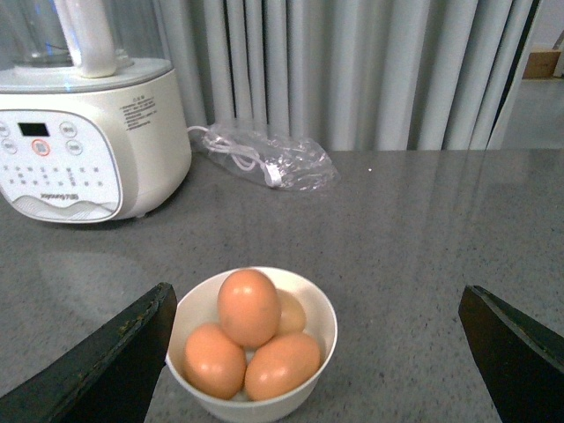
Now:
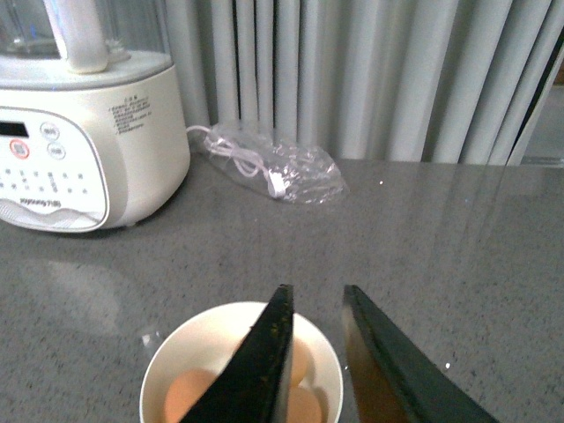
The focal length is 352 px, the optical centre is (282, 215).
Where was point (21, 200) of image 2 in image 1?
[42, 195]
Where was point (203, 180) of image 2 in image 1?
[204, 175]
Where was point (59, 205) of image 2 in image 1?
[76, 198]
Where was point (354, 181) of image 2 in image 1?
[345, 170]
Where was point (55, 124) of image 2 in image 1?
[73, 123]
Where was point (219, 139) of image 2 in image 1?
[217, 137]
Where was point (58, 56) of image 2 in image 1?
[71, 64]
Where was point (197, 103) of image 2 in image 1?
[195, 105]
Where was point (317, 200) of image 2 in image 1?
[311, 187]
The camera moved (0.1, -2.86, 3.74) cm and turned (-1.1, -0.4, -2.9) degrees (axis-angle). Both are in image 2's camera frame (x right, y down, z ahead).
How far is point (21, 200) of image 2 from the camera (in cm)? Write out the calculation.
Same point in image 1: (42, 195)
Lens distortion: small
With the camera's turn undone = (42, 195) rotated by (1.1, 0.4, 2.9) degrees = (47, 176)
Parallax in x = 47 - 21 = 26 px
Pixels from centre = 47 - 282 = -235 px
Depth = (focal length * move right - pixels from centre * move ahead) / parallax = (352 * 0.1 - (-235) * 3.74) / 26 = (35.2 - (-878.9)) / 26 = 914.1 / 26 = 35.2 cm
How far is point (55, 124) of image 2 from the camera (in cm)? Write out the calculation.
Same point in image 1: (73, 123)
Lens distortion: small
With the camera's turn undone = (73, 123) rotated by (1.1, 0.4, 2.9) degrees = (80, 106)
Parallax in x = 80 - 55 = 25 px
Pixels from centre = 80 - 282 = -202 px
Depth = (focal length * move right - pixels from centre * move ahead) / parallax = (352 * 0.1 - (-202) * 3.74) / 25 = (35.2 - (-755.48)) / 25 = 790.68 / 25 = 31.6 cm
